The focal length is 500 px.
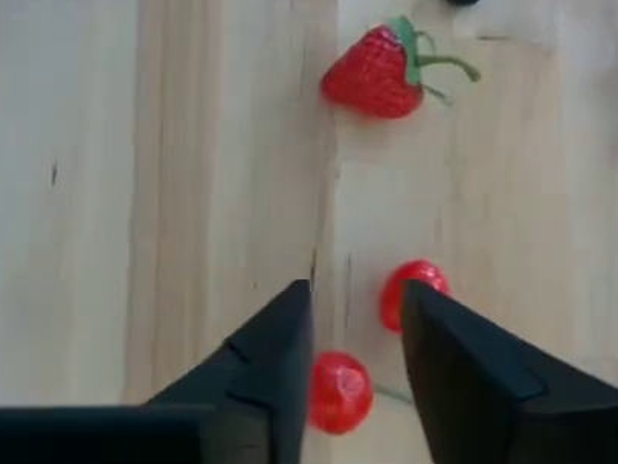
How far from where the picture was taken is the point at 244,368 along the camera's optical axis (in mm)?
67

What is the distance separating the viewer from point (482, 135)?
0.609 ft

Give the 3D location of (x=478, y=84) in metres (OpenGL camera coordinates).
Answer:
(0.065, 0.057, -0.188)

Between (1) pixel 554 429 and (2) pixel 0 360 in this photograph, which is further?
(2) pixel 0 360

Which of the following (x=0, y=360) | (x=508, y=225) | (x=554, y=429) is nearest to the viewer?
(x=554, y=429)

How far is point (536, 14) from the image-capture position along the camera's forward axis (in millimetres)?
194

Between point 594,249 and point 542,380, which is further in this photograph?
point 594,249

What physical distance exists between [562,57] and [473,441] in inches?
6.87

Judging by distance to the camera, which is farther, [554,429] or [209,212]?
[209,212]

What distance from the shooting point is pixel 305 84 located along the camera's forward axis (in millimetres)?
182

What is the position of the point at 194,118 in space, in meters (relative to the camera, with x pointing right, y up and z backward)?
(-0.041, 0.041, -0.177)

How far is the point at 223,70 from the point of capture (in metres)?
0.180

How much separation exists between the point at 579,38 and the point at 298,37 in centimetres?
11.3

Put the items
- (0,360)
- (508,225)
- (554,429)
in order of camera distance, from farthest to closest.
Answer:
1. (508,225)
2. (0,360)
3. (554,429)

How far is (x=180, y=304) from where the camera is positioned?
0.168 meters

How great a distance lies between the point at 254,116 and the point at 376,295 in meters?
0.077

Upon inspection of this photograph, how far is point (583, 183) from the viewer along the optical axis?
0.612 ft

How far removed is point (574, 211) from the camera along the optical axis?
0.185 m

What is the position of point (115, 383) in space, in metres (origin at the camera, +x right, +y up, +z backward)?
(-0.063, -0.050, -0.163)

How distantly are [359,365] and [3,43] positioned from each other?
0.166 metres

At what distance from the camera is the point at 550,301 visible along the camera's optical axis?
17.9 cm

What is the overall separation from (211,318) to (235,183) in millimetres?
47
